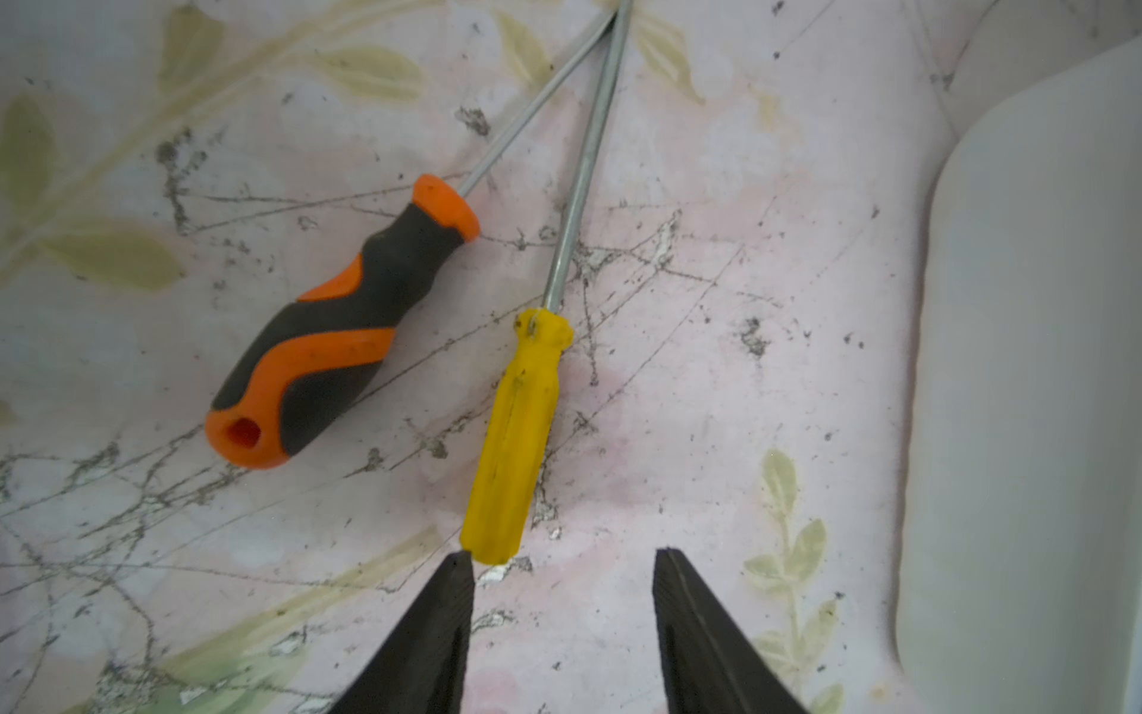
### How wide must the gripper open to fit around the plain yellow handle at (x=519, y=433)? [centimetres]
1.7

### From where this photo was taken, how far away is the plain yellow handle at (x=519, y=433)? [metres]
0.109

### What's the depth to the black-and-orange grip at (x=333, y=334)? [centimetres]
9.2

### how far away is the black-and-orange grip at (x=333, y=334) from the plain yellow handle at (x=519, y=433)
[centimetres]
5.1

